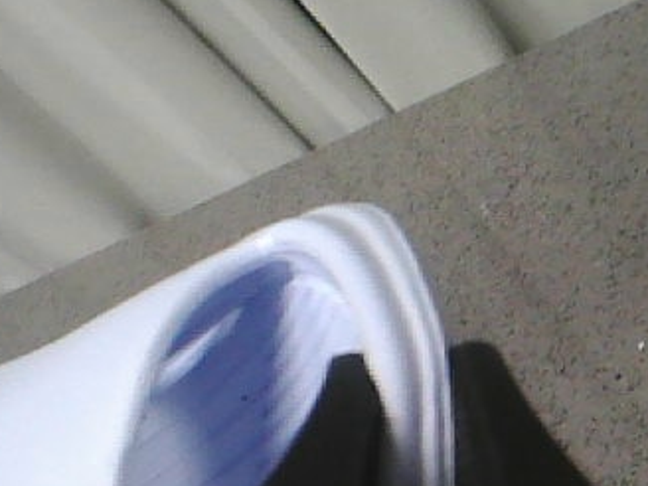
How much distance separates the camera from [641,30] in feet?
1.800

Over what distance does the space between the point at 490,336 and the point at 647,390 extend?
0.305 ft

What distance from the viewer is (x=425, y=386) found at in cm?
10.2

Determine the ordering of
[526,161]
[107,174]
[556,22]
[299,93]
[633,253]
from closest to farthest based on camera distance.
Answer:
[633,253], [526,161], [556,22], [299,93], [107,174]

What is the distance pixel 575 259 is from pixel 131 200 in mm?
443

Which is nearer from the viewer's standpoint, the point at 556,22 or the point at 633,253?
the point at 633,253

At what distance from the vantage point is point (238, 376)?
6.48 inches

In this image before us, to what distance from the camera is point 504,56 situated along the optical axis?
627 mm

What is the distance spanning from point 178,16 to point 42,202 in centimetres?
21.7

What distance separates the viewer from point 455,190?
56.4 cm

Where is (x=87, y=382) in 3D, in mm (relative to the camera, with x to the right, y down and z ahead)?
(-38, 22, 164)

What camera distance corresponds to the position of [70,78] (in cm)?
72.3

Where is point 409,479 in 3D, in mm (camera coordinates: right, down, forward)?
(8, 21, 90)

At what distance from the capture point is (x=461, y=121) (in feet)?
1.992

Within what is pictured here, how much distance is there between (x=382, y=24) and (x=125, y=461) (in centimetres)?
50.6

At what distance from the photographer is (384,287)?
11.6 centimetres

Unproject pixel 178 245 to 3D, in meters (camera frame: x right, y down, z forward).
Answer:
(-0.108, 0.001, 0.742)

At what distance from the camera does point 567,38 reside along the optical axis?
1.948ft

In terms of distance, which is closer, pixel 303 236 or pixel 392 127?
pixel 303 236

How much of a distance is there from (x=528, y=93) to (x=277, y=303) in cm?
45.1

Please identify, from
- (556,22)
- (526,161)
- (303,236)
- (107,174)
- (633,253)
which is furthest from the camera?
(107,174)

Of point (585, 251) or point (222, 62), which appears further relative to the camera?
point (222, 62)

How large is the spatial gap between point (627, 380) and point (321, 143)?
36.2 cm
